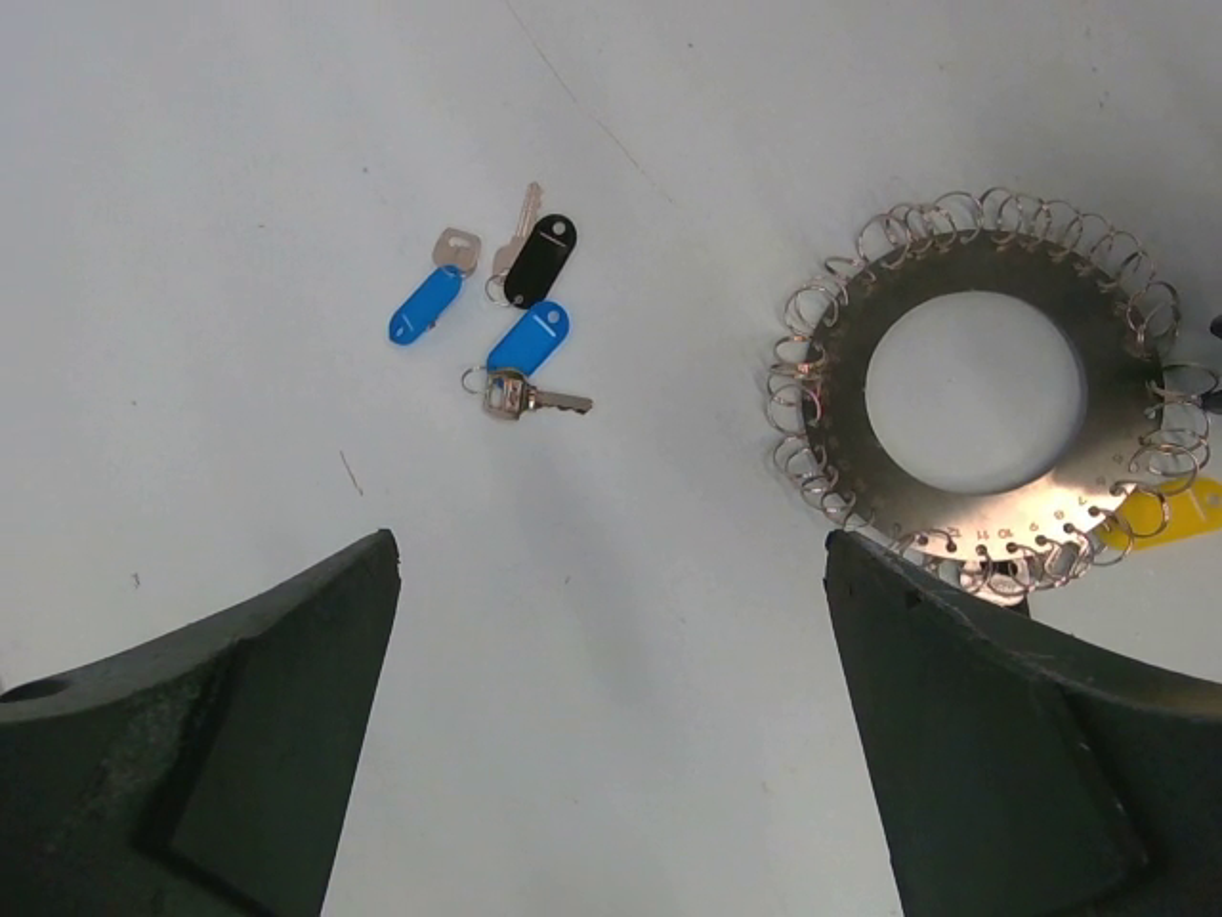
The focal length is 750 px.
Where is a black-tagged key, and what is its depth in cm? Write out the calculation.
Pixel: (548, 247)
Edge pixels: (515, 304), (565, 218)
Span in the image = √((565 − 515)² + (304 − 218)²) = 99 px
Physical span ≈ 4.8 cm
Depth = focal length × physical span / span in the image = 750 × 4.8 / 99 = 36.4 cm
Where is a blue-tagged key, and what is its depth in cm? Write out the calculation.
Pixel: (541, 329)
Edge pixels: (502, 370), (562, 309)
Span in the image = √((562 − 502)² + (370 − 309)²) = 86 px
Physical span ≈ 4.1 cm
Depth = focal length × physical span / span in the image = 750 × 4.1 / 86 = 35.8 cm
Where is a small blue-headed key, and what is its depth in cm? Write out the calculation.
Pixel: (455, 253)
Edge pixels: (402, 345), (468, 234)
Span in the image = √((468 − 402)² + (345 − 234)²) = 129 px
Physical span ≈ 6.4 cm
Depth = focal length × physical span / span in the image = 750 × 6.4 / 129 = 37.2 cm
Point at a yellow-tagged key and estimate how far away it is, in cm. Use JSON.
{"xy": [1194, 507], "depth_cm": 28.8}
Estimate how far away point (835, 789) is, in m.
0.311
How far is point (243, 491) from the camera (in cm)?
38.3
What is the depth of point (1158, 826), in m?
0.060
